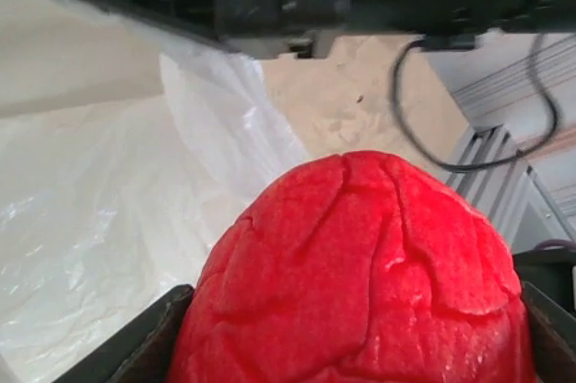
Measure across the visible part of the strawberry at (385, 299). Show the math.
True span ≈ 5.2 cm
Endpoints: (193, 299), (521, 299)
Span in pixels = 521 - 193 = 328 px
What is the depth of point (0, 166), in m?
0.283
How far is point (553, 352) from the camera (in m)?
0.073
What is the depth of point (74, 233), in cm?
29.6
